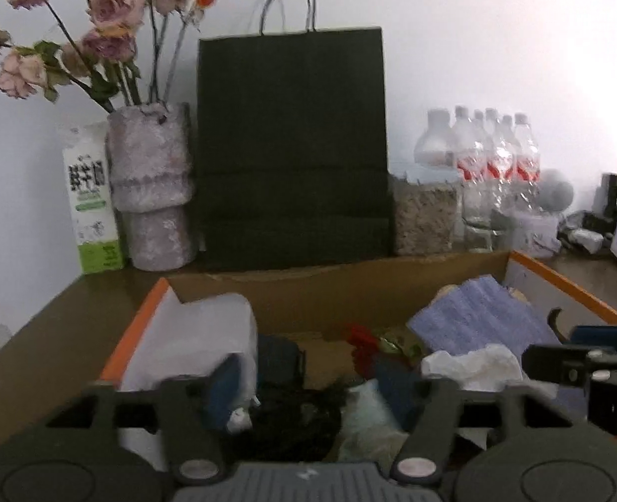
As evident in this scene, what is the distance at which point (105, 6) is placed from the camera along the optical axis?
0.313 metres

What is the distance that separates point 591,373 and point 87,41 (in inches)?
20.50

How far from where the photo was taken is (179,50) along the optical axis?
0.520 m

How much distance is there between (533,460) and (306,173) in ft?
1.521

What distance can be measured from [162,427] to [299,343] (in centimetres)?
25.5

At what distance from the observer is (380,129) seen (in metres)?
0.470

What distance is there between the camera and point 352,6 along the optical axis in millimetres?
519

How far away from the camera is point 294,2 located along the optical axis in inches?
20.20

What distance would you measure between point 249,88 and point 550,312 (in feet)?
1.433

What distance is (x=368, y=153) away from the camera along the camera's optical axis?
0.481 m

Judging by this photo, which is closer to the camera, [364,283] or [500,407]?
[500,407]

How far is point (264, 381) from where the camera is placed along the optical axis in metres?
0.230

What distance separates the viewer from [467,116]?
55.1 centimetres

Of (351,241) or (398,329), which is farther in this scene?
(351,241)

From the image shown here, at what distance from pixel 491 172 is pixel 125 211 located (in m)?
0.577

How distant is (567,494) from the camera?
0.041m

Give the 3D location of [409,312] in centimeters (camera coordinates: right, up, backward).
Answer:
(9.3, -5.6, -33.2)

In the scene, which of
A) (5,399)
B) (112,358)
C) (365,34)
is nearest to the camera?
(112,358)

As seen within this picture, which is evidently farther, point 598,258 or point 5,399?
point 598,258

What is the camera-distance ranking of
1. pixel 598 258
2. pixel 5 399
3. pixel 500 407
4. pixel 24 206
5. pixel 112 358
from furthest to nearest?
1. pixel 24 206
2. pixel 598 258
3. pixel 5 399
4. pixel 112 358
5. pixel 500 407

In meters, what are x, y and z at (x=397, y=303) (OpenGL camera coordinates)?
(0.081, -0.047, -0.328)

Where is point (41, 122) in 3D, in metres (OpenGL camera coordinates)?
(-0.505, 0.251, -0.541)

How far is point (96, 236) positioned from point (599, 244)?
859 millimetres
